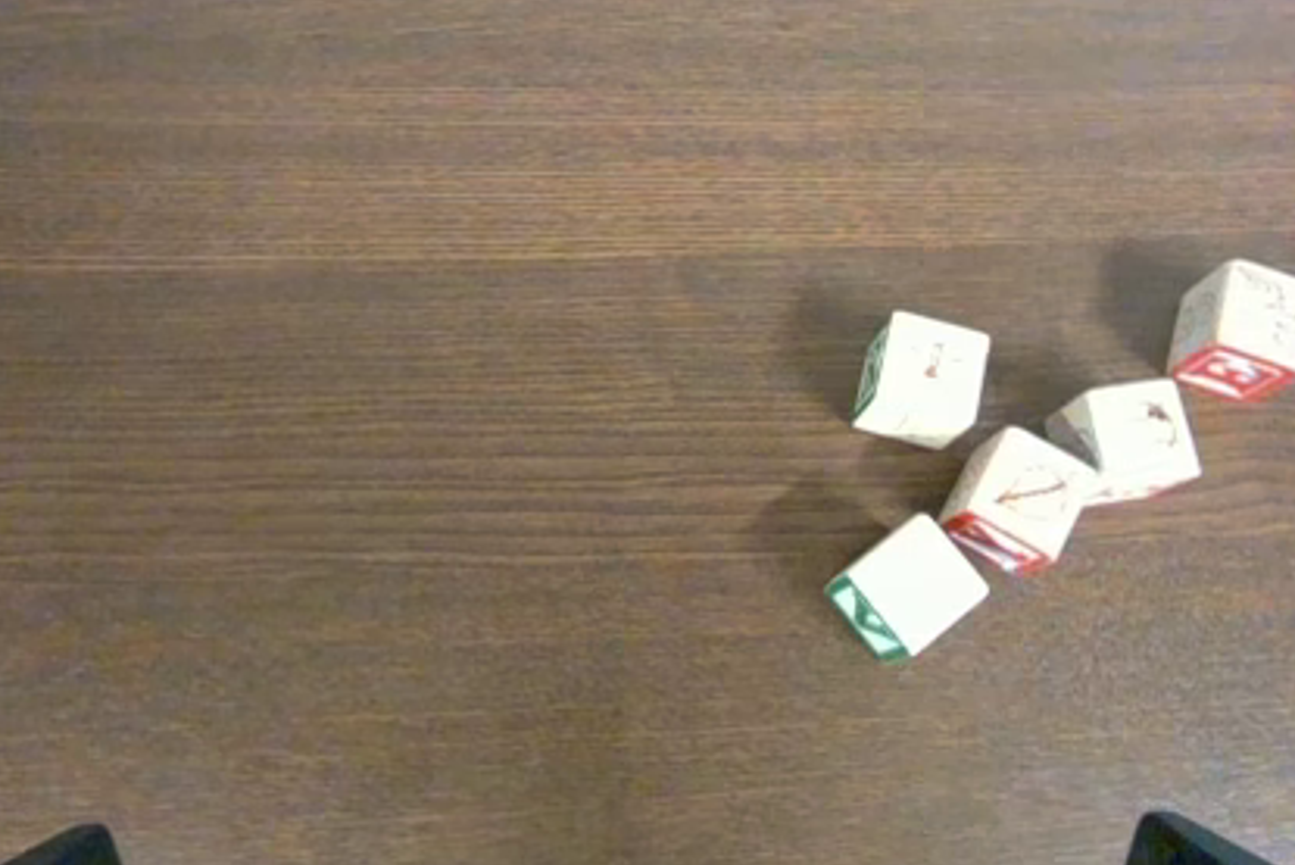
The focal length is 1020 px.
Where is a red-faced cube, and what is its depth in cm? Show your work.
Pixel: (1243, 329)
Endpoints: (1228, 394), (1260, 267)
Apparent size = sqrt((1260 - 1228)^2 + (394 - 267)^2) = 131 px
Real size ≈ 4.1 cm
Depth = focal length * real size / apparent size = 1020 * 4.1 / 131 = 31.9 cm
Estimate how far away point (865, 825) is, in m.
0.30
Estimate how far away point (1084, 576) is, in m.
0.32
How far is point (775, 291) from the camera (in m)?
0.34
